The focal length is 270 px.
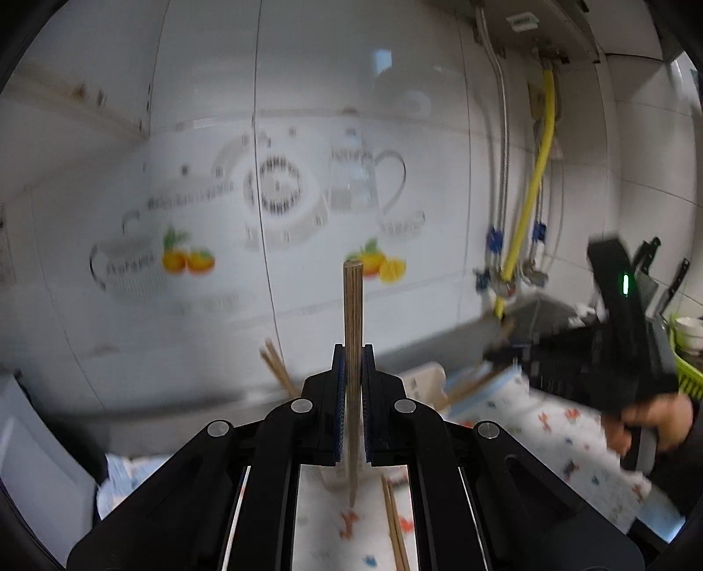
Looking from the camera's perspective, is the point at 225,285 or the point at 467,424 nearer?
the point at 225,285

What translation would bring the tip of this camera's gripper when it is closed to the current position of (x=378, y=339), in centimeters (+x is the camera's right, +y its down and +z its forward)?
(3.9, 5.5, 29.6)

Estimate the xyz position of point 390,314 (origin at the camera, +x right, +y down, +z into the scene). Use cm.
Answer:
(5.7, 4.7, 41.9)

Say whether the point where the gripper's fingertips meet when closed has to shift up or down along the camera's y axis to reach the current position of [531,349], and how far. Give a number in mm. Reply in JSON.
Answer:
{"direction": "down", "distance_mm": 20}

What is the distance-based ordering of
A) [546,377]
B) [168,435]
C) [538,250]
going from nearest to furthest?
[546,377], [168,435], [538,250]

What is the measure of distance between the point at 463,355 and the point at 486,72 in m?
0.560

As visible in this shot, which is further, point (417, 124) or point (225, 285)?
point (417, 124)

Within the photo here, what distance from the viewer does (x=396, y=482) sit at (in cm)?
31.3

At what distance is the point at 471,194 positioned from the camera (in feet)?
1.342

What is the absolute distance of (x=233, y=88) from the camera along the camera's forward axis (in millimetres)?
220

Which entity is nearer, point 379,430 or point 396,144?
point 379,430

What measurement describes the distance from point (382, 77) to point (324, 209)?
0.201 meters

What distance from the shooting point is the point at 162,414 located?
0.287 m

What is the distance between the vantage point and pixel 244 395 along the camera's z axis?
34.7 cm

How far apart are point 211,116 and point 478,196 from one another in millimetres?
419

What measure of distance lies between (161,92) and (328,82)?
19.9 cm

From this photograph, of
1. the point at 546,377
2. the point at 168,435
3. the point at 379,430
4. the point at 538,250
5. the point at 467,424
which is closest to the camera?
the point at 379,430

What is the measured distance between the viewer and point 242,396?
0.343 m

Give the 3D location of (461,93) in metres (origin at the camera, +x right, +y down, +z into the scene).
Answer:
(0.173, -0.310, 0.335)

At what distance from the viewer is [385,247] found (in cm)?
37.3

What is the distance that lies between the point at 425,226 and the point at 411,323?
6.39 inches

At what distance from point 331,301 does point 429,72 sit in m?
0.374

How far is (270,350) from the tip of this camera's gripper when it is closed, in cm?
16.5

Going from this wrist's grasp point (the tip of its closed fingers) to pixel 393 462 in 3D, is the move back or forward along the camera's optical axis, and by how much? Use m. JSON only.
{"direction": "back", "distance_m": 0.063}

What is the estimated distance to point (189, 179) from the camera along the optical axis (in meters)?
0.239

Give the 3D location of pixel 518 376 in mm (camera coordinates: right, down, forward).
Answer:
(360, 203, 490)

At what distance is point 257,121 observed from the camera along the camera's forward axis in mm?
248
